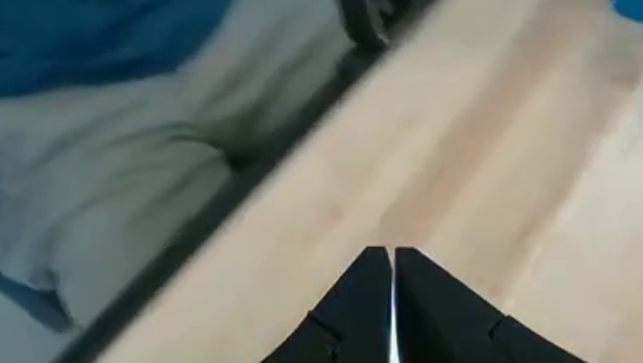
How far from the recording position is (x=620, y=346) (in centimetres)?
20.3

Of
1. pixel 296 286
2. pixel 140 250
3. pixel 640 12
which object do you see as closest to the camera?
pixel 296 286

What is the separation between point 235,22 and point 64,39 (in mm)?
193

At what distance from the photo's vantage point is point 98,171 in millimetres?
588

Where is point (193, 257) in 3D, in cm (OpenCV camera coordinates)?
(-6.7, 4.0, 29.3)

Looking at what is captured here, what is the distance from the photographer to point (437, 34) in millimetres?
348

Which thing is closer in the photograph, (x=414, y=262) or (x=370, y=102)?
(x=414, y=262)

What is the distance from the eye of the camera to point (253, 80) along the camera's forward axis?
665mm

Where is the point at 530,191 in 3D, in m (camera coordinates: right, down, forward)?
(0.100, 0.005, 0.257)

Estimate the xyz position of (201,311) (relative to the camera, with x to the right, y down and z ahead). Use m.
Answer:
(-0.058, 0.063, 0.269)

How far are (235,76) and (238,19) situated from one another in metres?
0.080

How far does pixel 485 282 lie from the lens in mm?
235

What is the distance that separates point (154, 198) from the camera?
0.582 meters

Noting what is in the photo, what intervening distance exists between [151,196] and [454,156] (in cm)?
38.8

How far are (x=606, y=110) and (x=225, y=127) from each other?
475 mm

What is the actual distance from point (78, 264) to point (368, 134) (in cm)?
37.7

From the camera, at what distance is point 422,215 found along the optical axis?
0.874 feet

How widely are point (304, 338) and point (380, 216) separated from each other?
0.676ft

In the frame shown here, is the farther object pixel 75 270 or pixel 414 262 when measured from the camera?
pixel 75 270

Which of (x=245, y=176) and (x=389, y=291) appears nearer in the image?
(x=389, y=291)

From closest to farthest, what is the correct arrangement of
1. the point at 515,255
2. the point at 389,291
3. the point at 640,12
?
the point at 389,291 < the point at 515,255 < the point at 640,12

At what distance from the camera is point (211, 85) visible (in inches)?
25.85

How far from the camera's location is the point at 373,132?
0.310m
